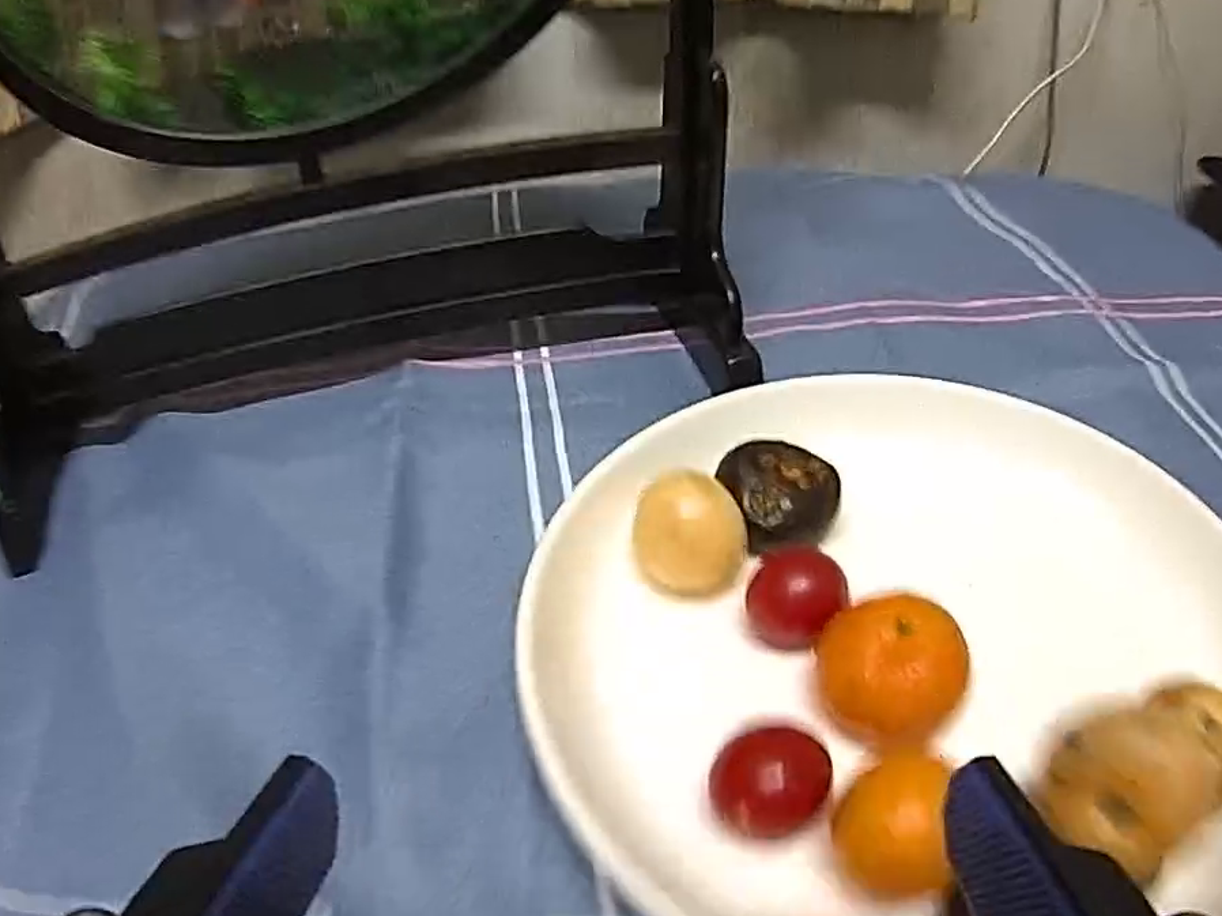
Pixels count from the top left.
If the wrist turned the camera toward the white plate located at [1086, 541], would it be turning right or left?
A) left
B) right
B)
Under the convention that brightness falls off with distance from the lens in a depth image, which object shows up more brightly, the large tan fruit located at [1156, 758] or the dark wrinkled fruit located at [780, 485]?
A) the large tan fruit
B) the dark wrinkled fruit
A)
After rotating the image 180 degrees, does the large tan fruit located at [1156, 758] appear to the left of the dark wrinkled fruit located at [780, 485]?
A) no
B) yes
B)
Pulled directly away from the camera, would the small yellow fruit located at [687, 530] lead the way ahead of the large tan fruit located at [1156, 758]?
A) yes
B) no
A)
